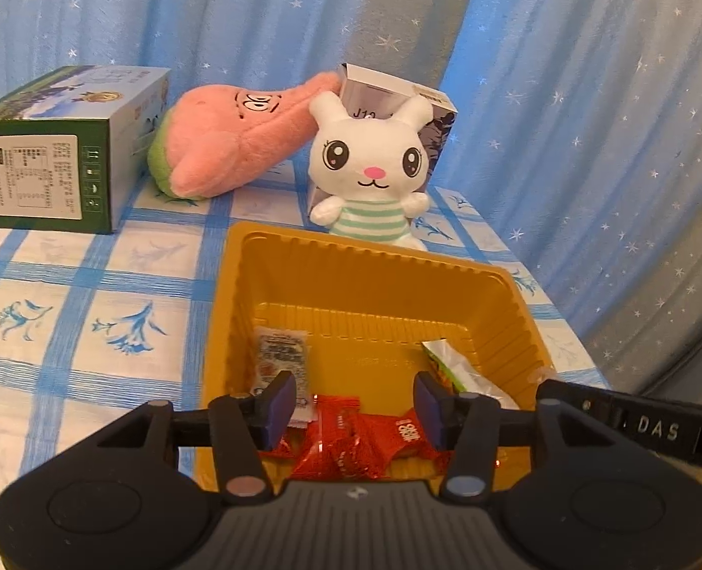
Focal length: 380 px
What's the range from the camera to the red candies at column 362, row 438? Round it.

Approx. 0.23 meters

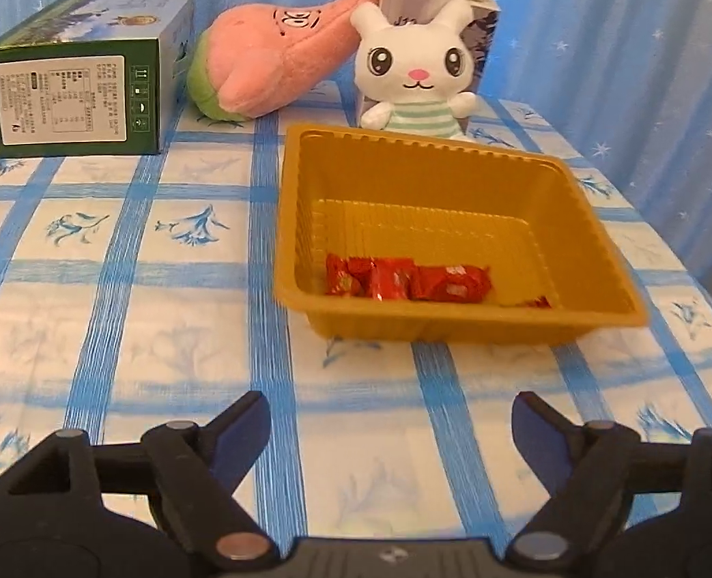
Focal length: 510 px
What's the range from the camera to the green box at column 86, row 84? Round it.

Approx. 0.42 meters

